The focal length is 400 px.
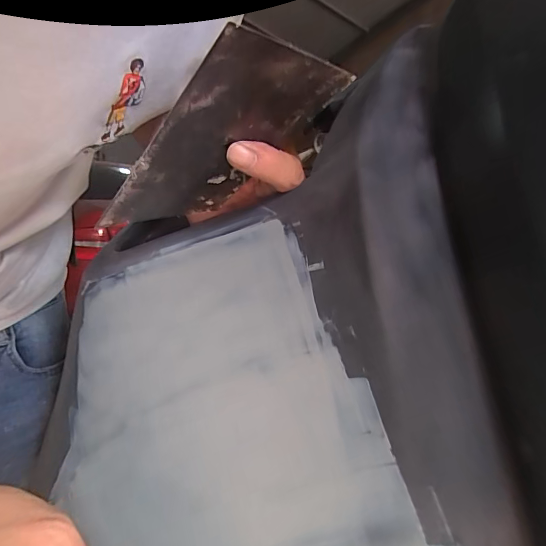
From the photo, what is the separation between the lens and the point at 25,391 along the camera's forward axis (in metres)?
0.398

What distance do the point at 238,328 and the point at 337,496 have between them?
0.098 metres

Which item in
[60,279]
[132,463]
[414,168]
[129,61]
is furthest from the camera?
[60,279]

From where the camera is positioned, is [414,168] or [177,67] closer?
[414,168]

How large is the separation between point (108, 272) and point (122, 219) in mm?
92

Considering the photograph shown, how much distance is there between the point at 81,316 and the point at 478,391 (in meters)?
0.284

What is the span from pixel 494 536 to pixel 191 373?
0.163m

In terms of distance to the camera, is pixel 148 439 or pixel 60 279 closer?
pixel 148 439

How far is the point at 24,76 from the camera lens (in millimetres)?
190

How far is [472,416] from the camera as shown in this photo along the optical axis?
0.159 m

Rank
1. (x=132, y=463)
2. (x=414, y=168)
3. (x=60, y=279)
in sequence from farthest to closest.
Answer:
(x=60, y=279)
(x=132, y=463)
(x=414, y=168)

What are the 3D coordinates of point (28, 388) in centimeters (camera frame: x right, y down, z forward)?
(-24.5, 11.6, 40.1)

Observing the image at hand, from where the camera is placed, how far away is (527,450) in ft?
0.474

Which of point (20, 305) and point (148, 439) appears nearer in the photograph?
point (148, 439)

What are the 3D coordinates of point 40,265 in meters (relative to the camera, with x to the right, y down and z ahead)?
(-0.245, -0.008, 0.420)

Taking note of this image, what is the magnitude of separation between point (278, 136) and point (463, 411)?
155mm

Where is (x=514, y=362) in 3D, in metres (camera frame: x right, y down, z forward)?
(0.092, 0.034, 0.152)

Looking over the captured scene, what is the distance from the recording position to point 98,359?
0.965 feet

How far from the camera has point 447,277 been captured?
17.5 cm

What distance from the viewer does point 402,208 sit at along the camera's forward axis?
7.49 inches

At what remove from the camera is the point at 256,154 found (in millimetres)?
204

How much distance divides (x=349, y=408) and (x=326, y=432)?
0.016 meters

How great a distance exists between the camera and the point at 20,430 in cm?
39.1
